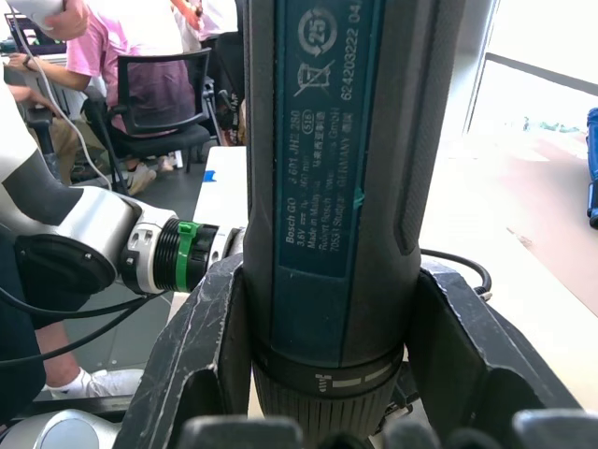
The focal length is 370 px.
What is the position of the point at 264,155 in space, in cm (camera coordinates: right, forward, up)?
(-0.6, 6.3, 1.1)

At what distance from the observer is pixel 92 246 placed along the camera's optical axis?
26.7cm

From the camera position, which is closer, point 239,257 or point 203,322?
point 203,322

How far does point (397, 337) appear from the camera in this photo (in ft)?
0.254

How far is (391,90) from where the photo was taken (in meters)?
0.055

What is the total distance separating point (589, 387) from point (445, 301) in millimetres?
291

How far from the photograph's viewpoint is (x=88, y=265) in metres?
0.268

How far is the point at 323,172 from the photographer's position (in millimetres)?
60

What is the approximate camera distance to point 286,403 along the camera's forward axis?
0.082 m

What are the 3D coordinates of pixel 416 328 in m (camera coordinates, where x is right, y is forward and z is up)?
(0.026, 0.080, -0.024)

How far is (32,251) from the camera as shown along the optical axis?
0.262 m

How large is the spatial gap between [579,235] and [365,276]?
494mm

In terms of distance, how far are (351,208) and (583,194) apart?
0.618 metres

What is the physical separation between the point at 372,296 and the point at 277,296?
0.018 m

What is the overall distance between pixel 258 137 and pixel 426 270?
0.150 ft

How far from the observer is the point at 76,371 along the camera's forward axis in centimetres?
92.7

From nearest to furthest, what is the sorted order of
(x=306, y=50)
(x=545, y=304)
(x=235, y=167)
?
1. (x=306, y=50)
2. (x=545, y=304)
3. (x=235, y=167)

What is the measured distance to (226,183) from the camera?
526 millimetres

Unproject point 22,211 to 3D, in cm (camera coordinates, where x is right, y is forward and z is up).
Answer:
(-19.6, 25.5, 0.6)

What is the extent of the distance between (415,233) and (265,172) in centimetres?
2.9

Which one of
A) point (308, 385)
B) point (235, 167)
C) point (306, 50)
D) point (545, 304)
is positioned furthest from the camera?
point (235, 167)

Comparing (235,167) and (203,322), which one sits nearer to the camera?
(203,322)
